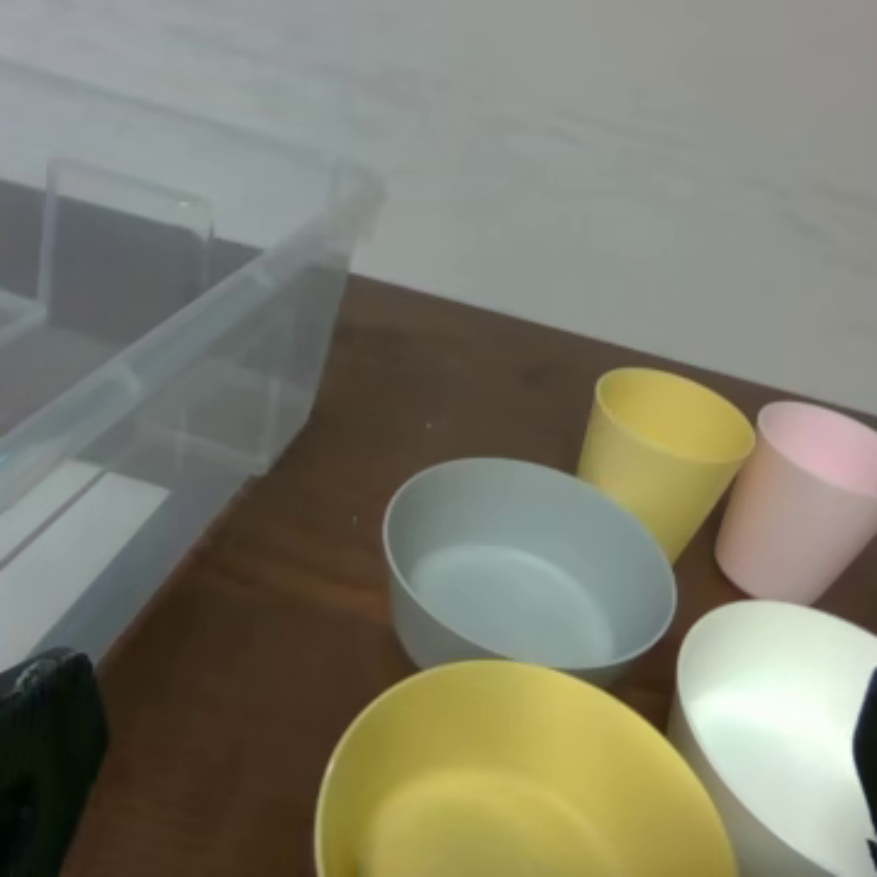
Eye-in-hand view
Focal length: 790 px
Question: Sorting the image centre and the yellow cup at 700,429 by x ascending, which comes first, the object or the centre?
Answer: The centre

Question: I want to add a text label beside the yellow cup at 700,429 on its side facing the gripper. Should it go to the right or left of the yellow cup at 700,429?
Answer: Left

